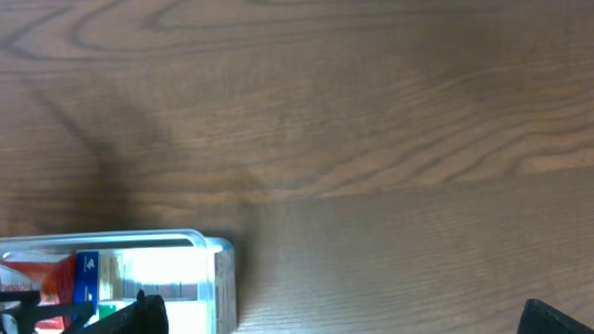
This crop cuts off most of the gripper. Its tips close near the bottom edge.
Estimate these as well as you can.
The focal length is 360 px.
the container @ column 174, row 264 sideways distance from gripper: 0.179 m to the left
axial distance tip to the container: 0.241 m
